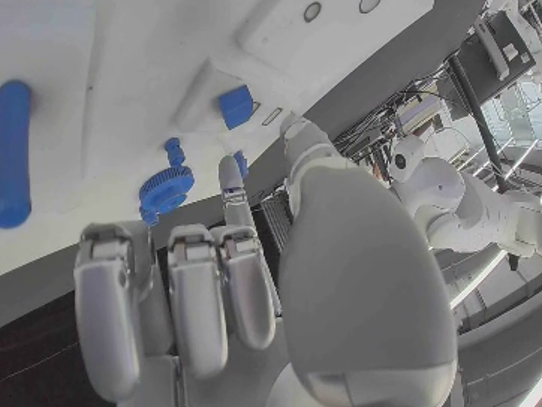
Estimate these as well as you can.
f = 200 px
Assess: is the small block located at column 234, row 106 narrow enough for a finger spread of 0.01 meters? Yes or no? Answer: No.
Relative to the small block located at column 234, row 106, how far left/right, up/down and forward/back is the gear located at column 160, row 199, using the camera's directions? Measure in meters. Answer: left by 0.093, down by 0.049, forward by 0.054
